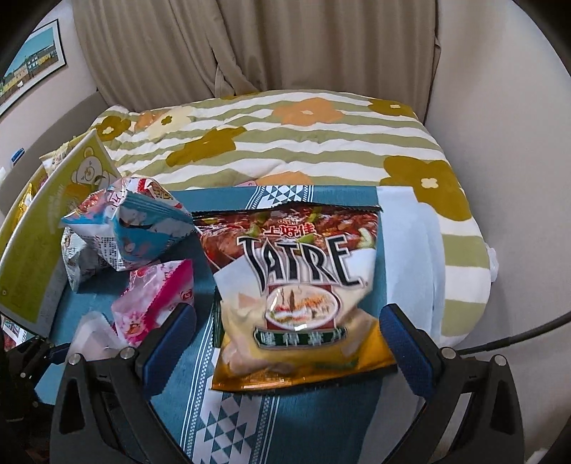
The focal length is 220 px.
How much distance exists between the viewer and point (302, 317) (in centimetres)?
9.1

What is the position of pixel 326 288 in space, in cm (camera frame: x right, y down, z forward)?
(1.9, 2.0, 9.8)

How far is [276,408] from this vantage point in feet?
0.41

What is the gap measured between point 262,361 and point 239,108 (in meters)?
1.02

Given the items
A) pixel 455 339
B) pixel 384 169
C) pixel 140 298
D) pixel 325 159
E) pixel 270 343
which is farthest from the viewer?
pixel 325 159

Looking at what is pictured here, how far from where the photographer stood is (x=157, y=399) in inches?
4.98

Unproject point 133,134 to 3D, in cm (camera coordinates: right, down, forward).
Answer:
(-83.0, -60.1, 87.0)

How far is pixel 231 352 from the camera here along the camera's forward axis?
0.10 metres

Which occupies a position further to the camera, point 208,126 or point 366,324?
point 208,126

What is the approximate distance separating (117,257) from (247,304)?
5.42 inches

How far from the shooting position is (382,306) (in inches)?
6.20

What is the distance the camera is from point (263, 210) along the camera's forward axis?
0.420ft

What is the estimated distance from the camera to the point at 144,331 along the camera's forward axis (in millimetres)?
126

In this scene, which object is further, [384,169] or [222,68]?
[222,68]

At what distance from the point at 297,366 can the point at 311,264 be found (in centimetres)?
5.2

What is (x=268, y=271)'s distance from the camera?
105 millimetres

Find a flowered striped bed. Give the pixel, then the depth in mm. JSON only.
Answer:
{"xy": [286, 143], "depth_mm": 635}

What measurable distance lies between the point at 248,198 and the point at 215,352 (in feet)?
0.56
